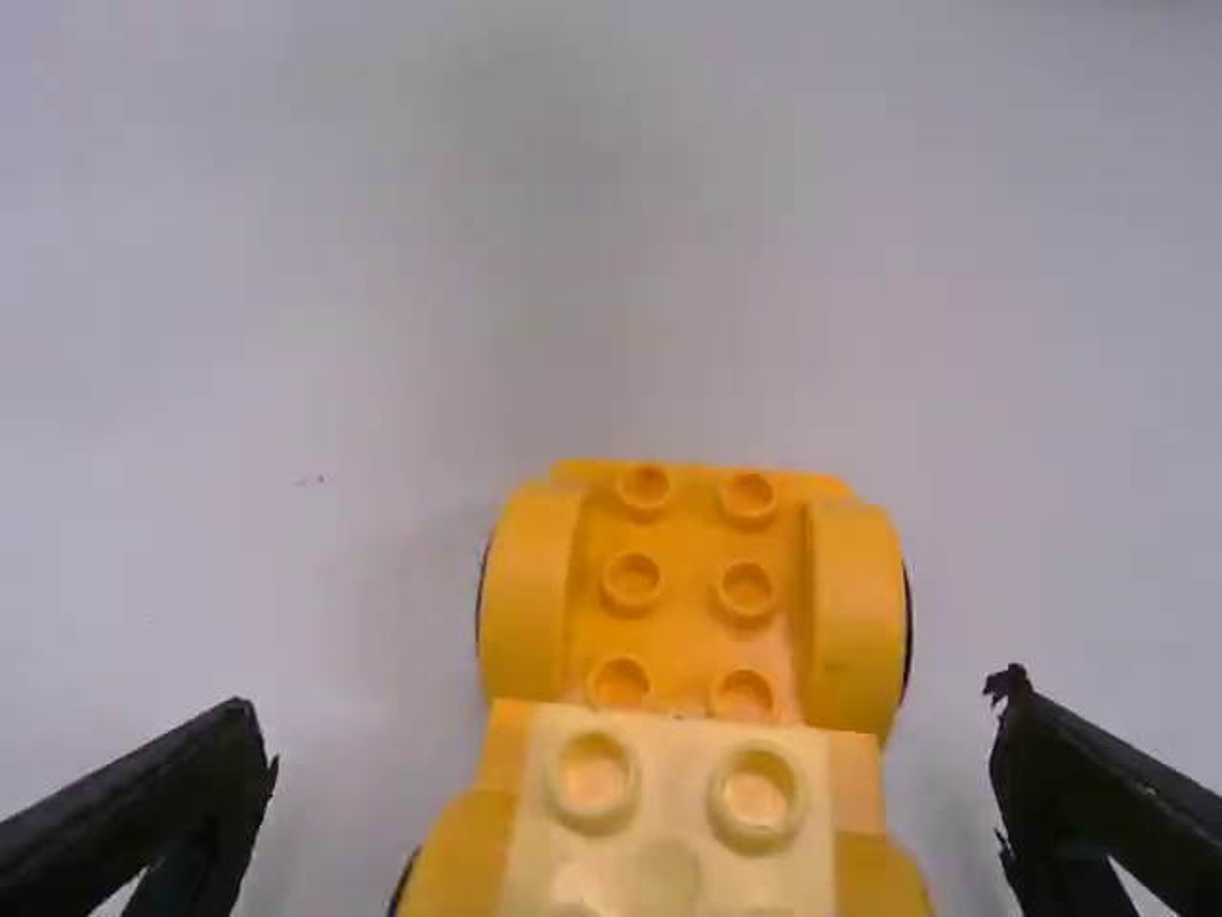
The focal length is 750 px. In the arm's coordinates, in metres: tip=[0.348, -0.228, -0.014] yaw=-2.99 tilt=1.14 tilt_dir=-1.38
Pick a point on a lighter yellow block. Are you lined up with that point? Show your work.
Lighter yellow block: pixel (669, 824)
Spot straight below the gripper: (631, 736)
Offset right in the picture ≈ 0.005 m
Offset up in the picture ≈ -0.015 m
Picture right, in the arm's axes = (cos(yaw), sin(yaw)) = (cos(-2.99), sin(-2.99)) = (-0.989, -0.151)
Picture up, in the arm's axes = (-sin(yaw), cos(yaw)) = (0.151, -0.989)
Move = offset right * picture right + offset up * picture up = 0.005 * (-0.989, -0.151) + (-0.015) * (0.151, -0.989) = (-0.007, 0.014) m
Goal = tip + move = (0.348, -0.228) + (-0.007, 0.014) = (0.341, -0.214) m
Distance to move = sqrt((-0.007)^2 + 0.014^2) = 0.016 m
Lined up (within 0.02 m)? 0.016 < 0.02, so yes
